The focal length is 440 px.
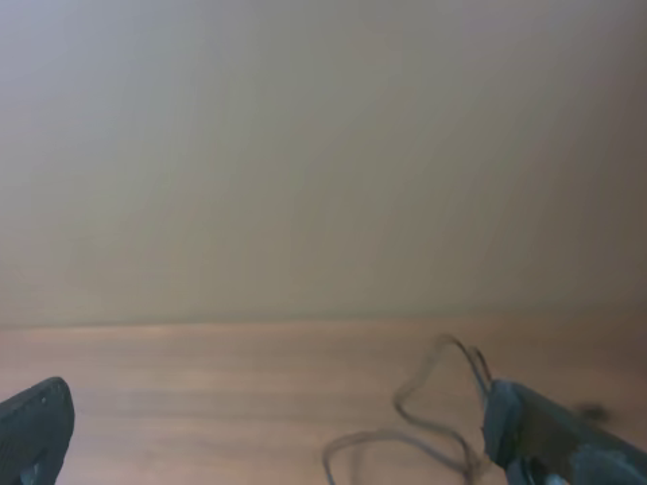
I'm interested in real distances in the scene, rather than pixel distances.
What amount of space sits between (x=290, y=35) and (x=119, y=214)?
37.7 cm

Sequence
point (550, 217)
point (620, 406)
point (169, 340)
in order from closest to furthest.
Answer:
point (620, 406) → point (550, 217) → point (169, 340)

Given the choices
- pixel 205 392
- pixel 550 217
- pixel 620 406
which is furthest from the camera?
pixel 550 217

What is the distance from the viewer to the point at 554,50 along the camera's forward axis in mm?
540

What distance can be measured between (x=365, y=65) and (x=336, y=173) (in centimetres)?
14.4

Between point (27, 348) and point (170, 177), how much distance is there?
37.5 cm

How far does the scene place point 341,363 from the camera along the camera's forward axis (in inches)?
21.53

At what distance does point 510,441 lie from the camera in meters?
0.091

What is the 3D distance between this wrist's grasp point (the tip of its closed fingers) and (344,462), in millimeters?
334

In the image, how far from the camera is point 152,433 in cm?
44.5

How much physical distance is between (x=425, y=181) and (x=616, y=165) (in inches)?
8.94

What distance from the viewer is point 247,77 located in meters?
0.585

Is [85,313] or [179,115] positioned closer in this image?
[179,115]

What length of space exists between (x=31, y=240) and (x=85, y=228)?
0.362 feet

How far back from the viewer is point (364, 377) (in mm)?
510

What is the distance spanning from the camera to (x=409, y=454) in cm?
39.0

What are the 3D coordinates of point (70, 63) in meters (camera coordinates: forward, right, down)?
(0.604, -0.369, -0.261)

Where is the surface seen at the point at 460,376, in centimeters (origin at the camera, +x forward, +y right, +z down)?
(49.7, 15.0, 14.8)

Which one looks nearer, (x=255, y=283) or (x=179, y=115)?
(x=179, y=115)

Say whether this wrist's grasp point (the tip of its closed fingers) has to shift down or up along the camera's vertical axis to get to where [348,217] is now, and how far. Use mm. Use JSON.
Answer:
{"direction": "up", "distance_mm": 70}

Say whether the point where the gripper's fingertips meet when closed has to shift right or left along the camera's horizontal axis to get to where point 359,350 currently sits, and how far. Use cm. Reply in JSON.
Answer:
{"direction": "right", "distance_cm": 5.3}

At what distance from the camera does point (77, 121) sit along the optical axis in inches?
24.74

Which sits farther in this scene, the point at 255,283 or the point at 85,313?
the point at 85,313

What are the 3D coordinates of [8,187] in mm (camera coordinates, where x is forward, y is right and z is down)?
(675, -520, -90)

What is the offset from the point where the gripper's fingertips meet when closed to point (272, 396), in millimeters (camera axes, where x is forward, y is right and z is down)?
(396, -49, 140)

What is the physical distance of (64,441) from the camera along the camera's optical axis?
0.287 ft

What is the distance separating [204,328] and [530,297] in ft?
1.573
